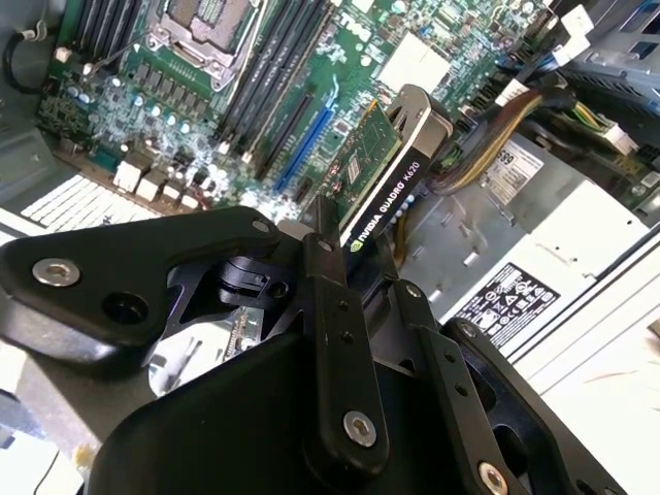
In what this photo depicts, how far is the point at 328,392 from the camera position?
2.66 inches

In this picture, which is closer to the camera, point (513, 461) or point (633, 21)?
point (513, 461)

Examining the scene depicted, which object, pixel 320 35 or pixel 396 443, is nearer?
pixel 396 443

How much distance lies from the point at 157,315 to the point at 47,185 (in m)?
0.304

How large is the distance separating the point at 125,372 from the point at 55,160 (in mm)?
324

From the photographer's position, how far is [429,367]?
88 millimetres

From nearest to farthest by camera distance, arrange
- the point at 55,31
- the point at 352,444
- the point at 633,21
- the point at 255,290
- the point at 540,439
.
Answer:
the point at 352,444 → the point at 540,439 → the point at 255,290 → the point at 633,21 → the point at 55,31

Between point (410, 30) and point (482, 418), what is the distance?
0.319 metres

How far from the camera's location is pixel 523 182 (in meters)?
0.280

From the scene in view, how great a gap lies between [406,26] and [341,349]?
31.3cm

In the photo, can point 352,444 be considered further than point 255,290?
No

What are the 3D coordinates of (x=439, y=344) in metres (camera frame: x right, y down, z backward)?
(0.026, 0.023, -0.097)

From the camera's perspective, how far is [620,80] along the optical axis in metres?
0.259

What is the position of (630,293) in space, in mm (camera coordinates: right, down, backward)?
(366, 57, -490)

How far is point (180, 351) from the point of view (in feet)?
1.656

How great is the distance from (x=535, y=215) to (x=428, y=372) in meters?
0.205

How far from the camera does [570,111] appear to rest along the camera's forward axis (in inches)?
11.52

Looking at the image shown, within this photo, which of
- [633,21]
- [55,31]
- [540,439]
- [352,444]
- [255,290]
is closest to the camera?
[352,444]

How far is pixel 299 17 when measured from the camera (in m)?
0.312

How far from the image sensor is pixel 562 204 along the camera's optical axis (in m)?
0.243

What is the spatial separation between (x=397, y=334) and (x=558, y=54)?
0.272 m

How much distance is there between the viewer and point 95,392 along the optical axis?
62mm

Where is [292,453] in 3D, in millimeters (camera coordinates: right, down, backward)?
(-6, 32, -62)
